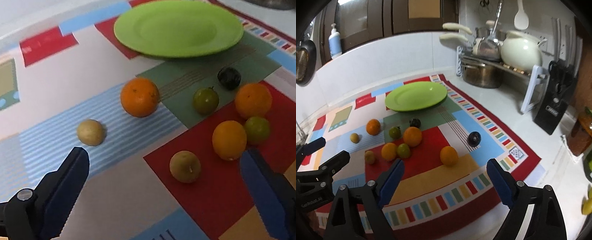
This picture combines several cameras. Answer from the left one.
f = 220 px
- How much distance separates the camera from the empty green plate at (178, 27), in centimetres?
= 35.6
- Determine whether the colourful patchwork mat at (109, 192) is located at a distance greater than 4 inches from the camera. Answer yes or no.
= yes
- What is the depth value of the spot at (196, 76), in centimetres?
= 27.4
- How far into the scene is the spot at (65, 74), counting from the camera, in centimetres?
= 30.2
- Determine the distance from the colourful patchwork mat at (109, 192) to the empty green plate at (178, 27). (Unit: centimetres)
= 29.5
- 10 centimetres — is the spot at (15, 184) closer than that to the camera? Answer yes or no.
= no
